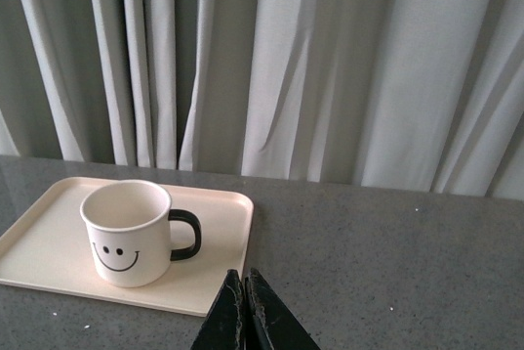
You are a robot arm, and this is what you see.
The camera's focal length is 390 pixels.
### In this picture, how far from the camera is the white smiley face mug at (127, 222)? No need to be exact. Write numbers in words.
forty-six centimetres

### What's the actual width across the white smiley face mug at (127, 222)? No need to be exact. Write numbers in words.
eleven centimetres

